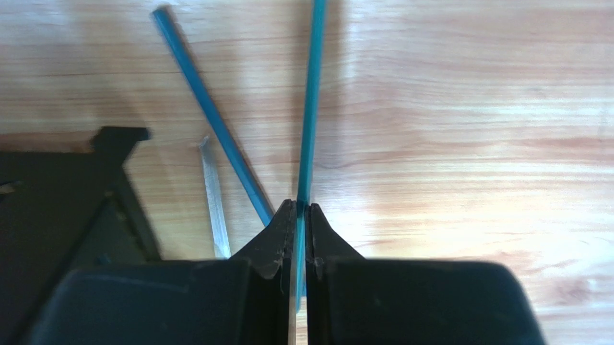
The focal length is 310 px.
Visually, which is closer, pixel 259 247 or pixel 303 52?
pixel 259 247

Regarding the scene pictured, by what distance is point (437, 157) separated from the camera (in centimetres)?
14.7

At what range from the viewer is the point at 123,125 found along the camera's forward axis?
0.131 meters

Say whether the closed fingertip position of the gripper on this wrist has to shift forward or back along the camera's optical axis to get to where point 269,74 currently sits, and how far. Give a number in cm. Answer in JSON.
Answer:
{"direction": "back", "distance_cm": 3.2}

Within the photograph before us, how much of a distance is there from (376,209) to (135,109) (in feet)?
0.411

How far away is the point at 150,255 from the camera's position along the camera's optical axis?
0.168 m

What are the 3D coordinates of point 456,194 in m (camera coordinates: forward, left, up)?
(0.163, -0.082, -0.012)

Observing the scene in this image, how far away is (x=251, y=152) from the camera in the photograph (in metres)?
0.142

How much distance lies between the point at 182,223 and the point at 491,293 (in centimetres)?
16.6

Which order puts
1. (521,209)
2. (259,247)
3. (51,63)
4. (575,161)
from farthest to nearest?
(521,209), (575,161), (51,63), (259,247)

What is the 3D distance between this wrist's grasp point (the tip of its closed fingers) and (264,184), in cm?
2.2

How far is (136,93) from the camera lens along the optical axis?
12.1 cm

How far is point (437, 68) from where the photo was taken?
4.64 inches

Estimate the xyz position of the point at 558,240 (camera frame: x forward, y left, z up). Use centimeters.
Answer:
(19.3, -16.1, -4.4)

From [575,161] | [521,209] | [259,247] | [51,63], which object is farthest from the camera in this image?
[521,209]

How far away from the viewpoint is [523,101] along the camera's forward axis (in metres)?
0.128

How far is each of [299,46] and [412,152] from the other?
0.236 ft

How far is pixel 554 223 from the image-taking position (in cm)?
18.2

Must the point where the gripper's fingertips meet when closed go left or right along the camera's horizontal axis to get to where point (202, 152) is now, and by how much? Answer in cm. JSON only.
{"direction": "left", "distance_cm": 4.5}

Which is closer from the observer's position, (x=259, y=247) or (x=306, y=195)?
(x=259, y=247)

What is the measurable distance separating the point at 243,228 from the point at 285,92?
0.087 metres

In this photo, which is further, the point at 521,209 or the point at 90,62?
the point at 521,209

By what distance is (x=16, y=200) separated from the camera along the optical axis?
9.7 centimetres

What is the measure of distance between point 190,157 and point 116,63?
48 millimetres

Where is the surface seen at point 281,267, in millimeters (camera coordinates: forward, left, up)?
(72, 5, -22)

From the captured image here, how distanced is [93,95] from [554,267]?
0.291 meters

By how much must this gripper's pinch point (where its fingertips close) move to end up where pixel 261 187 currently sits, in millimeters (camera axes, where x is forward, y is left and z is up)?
(7, 20, 9)
